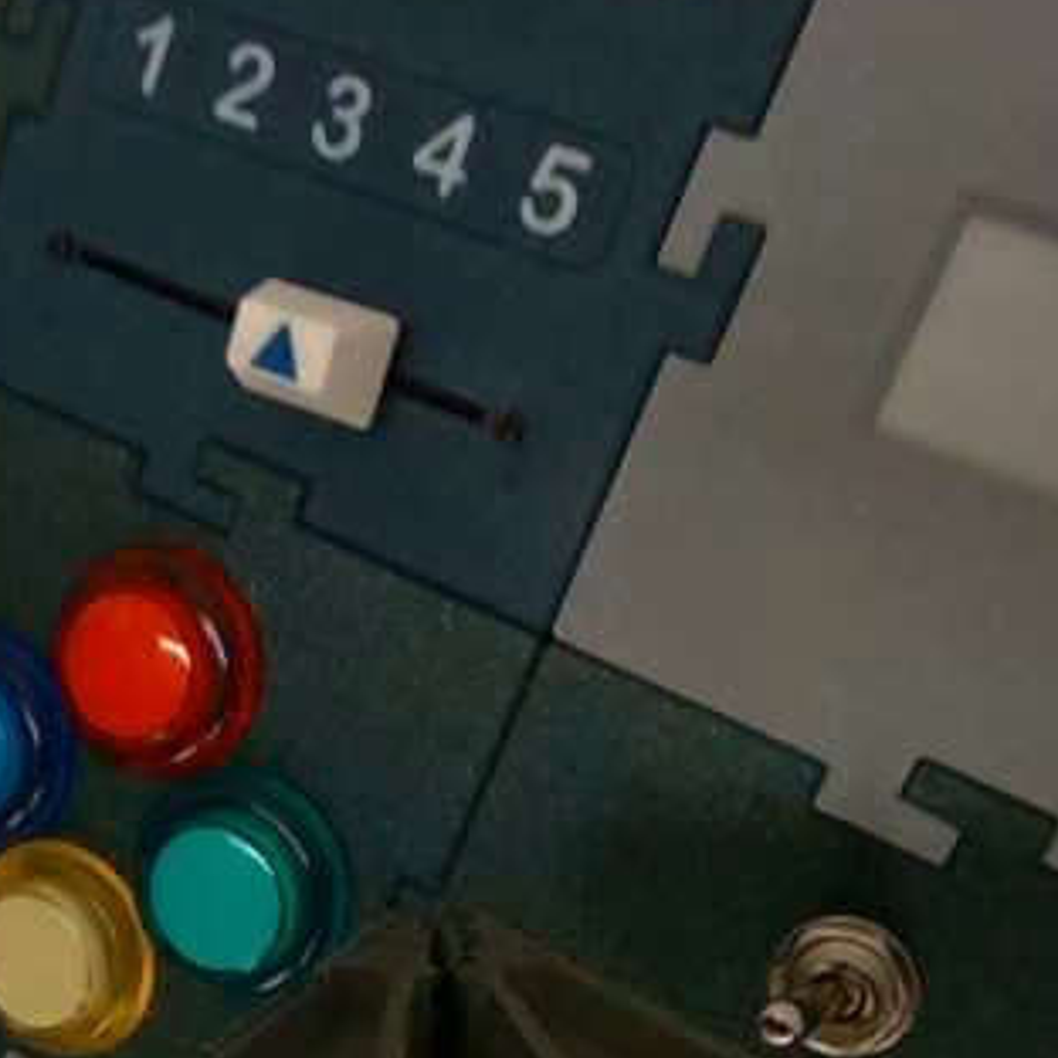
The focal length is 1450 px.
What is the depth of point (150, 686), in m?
0.20
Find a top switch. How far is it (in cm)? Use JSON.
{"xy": [839, 991], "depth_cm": 16.9}
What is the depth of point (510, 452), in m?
0.18
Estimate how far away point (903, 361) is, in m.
0.16
